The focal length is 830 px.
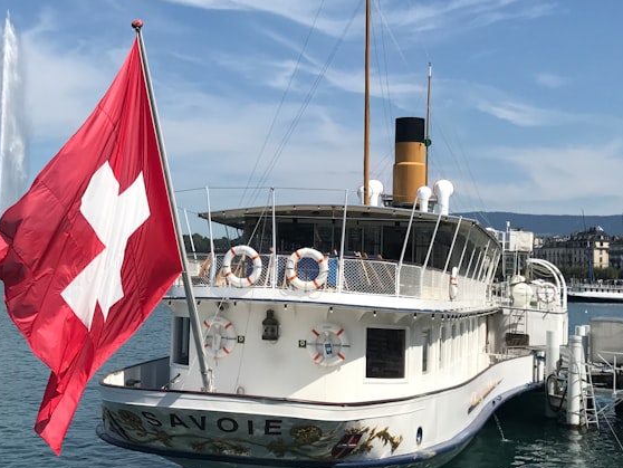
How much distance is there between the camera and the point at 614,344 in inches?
1246

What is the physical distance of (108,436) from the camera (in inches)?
587

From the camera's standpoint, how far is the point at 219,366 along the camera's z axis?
16013 millimetres

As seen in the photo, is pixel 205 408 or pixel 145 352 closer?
pixel 205 408

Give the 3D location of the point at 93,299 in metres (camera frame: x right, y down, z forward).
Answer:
(-2.89, 0.88, 10.80)

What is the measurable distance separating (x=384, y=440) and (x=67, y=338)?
660 centimetres

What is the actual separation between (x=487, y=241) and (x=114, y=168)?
14767 millimetres

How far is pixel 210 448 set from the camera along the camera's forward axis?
13774 mm

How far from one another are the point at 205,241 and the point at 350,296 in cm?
433

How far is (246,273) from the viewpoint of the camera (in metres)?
15.7

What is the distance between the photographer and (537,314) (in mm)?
35052

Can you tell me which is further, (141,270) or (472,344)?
(472,344)

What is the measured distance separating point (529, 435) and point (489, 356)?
274cm

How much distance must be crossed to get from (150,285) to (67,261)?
124cm

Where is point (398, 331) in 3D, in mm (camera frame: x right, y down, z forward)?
(1651, 1901, 16768)

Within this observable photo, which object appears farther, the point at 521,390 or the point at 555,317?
the point at 555,317

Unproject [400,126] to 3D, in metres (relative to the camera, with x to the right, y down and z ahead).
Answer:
(2.74, -3.38, 26.86)

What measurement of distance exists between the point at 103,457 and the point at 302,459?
31.3 ft

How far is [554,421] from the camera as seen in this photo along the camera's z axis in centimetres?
2972

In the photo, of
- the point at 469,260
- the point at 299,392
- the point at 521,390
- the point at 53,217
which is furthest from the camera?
the point at 521,390

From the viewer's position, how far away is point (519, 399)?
31538mm

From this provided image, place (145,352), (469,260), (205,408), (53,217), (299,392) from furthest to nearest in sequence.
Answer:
1. (145,352)
2. (469,260)
3. (299,392)
4. (205,408)
5. (53,217)

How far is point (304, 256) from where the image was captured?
50.6 ft
